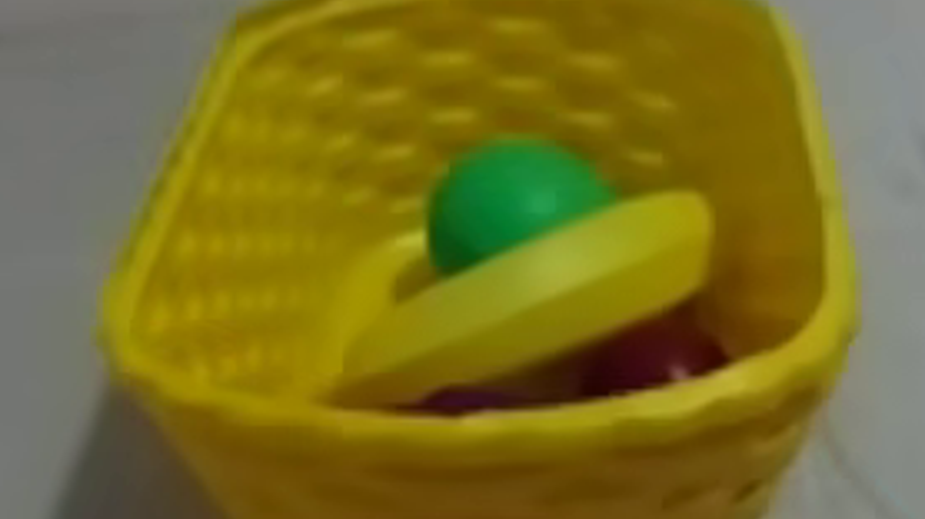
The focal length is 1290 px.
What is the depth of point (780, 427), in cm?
28.2
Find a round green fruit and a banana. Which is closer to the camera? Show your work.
Round green fruit: pixel (520, 204), depth ≈ 40.3 cm
Banana: pixel (557, 297), depth ≈ 36.2 cm
Compare the depths: 36.2 < 40.3
Closer: banana
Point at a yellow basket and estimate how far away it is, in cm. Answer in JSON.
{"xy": [507, 507], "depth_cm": 27.7}
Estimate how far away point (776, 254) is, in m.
0.357
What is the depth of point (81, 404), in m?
0.445
